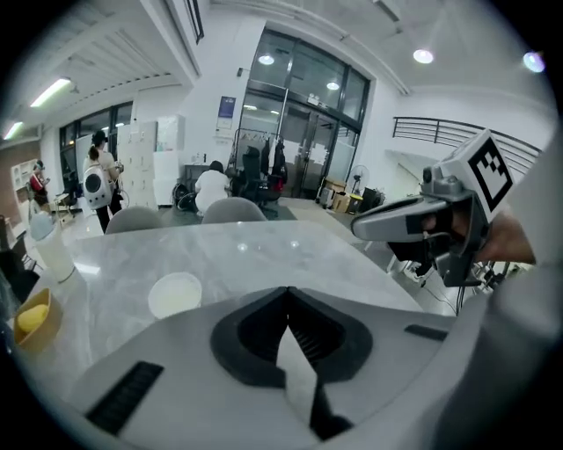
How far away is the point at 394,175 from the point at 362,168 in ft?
5.40

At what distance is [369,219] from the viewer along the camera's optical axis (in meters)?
0.12

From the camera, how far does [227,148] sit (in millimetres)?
2481

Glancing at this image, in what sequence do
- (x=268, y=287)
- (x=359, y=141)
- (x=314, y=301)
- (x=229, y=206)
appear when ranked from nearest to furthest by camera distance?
(x=314, y=301)
(x=268, y=287)
(x=229, y=206)
(x=359, y=141)

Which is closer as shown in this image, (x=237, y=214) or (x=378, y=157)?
(x=237, y=214)

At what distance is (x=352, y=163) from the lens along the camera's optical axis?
146.83 inches

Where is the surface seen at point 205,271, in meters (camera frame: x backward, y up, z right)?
(-0.290, -0.122, -0.198)

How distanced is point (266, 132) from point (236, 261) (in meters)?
3.16

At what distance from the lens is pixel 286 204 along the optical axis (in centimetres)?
316.6

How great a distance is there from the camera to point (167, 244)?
0.33 m

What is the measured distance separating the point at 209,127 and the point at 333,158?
3.30m

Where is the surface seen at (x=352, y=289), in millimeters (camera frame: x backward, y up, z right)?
(-318, -186, 186)

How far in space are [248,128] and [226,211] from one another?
2934mm

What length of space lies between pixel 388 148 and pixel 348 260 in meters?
5.08

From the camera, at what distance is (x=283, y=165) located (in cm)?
273.1

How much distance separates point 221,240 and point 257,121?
3.24m

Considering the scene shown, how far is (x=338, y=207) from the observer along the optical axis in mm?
3340

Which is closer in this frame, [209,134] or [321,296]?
[321,296]

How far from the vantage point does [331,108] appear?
2.85 m

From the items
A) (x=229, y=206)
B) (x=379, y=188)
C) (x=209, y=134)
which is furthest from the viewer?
(x=379, y=188)

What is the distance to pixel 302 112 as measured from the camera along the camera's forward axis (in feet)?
9.09

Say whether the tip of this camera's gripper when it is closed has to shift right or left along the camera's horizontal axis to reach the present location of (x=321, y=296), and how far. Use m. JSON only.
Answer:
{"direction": "right", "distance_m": 0.019}

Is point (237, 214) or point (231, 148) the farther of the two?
point (231, 148)

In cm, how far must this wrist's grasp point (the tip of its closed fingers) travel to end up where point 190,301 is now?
21.5

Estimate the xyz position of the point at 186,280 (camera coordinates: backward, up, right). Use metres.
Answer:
(-0.213, -0.116, -0.194)

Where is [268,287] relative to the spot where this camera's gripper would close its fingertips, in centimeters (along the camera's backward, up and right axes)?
(-17.7, -9.9, -4.5)

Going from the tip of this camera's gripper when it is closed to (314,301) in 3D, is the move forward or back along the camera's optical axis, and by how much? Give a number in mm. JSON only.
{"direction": "back", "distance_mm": 29}
